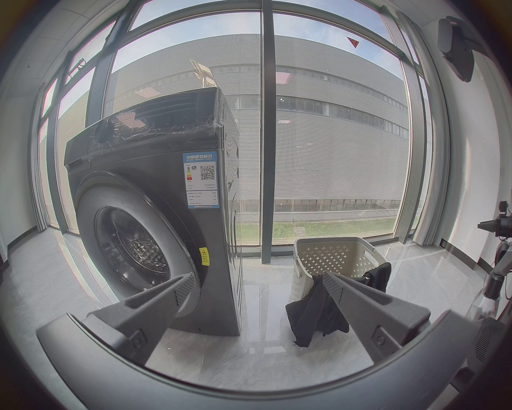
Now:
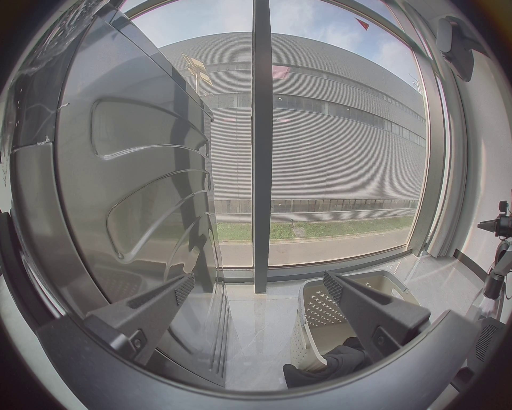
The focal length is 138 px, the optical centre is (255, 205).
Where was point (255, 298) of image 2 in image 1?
[262, 267]
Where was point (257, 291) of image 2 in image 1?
[263, 263]
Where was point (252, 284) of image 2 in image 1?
[259, 258]
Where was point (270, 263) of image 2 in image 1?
[273, 243]
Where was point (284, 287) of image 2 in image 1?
[284, 260]
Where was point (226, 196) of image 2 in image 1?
[241, 186]
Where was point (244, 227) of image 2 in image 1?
[254, 210]
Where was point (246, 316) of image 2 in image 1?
[255, 279]
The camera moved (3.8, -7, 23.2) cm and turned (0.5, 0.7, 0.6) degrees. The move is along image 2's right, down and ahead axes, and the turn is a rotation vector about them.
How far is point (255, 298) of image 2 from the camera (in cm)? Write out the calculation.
Same point in image 1: (262, 267)
Lens distortion: too large to triangulate
Estimated depth: about 66.0 cm
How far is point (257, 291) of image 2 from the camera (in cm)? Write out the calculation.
Same point in image 1: (263, 263)
Lens distortion: too large to triangulate
Estimated depth: about 69.5 cm
